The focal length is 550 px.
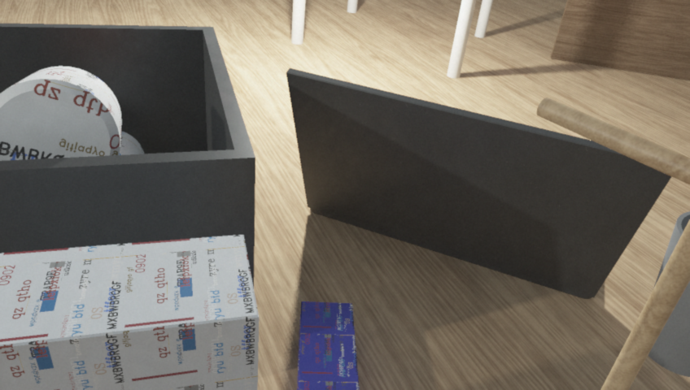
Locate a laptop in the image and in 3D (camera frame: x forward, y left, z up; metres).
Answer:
[469,183], at (0.546, -0.124, 0.012)

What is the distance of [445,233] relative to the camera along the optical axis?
625 mm

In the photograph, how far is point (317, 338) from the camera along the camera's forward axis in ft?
1.547

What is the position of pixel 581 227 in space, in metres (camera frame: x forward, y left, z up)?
(0.529, -0.228, -0.031)

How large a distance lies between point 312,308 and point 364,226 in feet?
0.647

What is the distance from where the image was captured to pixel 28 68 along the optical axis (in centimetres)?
55.8

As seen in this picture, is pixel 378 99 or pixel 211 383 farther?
pixel 378 99

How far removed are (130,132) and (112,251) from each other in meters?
0.399

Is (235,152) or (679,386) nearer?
(235,152)

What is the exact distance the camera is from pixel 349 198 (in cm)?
64.9

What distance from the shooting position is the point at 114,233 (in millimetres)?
360

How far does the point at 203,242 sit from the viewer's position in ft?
0.898

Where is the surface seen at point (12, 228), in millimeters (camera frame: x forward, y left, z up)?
(338, 205, -21)

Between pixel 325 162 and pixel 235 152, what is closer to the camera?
pixel 235 152

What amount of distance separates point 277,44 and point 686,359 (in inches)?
42.85

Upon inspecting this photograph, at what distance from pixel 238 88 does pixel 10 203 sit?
735mm

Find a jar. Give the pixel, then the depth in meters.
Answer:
(58, 116), 0.357 meters

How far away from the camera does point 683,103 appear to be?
47.59 inches

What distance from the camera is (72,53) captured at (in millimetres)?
562
